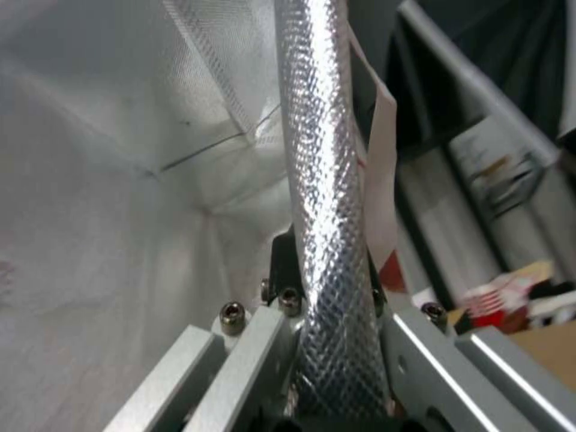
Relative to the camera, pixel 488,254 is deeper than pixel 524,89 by 178 millimeters.
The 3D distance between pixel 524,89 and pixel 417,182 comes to 386 millimeters.
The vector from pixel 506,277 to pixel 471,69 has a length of 572 millimeters.
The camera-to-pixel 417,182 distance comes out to 1040 millimeters.
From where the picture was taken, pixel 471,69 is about 947 millimeters away.
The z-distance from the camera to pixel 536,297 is 919 millimeters.
